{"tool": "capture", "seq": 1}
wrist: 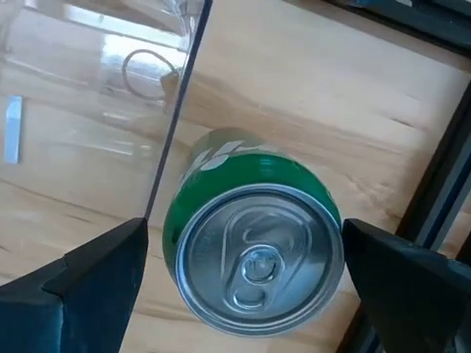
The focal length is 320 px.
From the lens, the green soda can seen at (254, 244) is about 4.1 in away.
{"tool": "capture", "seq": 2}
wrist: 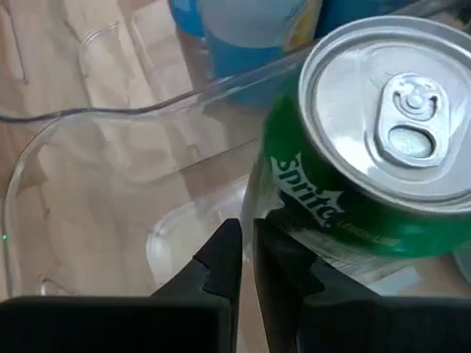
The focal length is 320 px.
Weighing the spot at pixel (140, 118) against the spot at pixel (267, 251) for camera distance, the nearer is the spot at pixel (267, 251).
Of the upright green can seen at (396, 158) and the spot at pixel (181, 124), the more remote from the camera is the spot at pixel (181, 124).
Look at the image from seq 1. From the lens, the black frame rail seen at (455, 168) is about 8.6 in away.
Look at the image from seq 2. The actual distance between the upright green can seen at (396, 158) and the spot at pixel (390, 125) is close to 0.3 in.
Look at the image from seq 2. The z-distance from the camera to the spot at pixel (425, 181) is 2.9 in.
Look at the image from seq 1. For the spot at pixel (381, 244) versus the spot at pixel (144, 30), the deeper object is the spot at pixel (144, 30).
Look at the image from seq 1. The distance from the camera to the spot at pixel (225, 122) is 8.2 in.
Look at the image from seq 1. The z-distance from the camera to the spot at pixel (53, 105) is 7.7 in.
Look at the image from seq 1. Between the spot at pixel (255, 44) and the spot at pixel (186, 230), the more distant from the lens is the spot at pixel (255, 44).
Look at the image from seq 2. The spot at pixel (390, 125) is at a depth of 3.0 in.
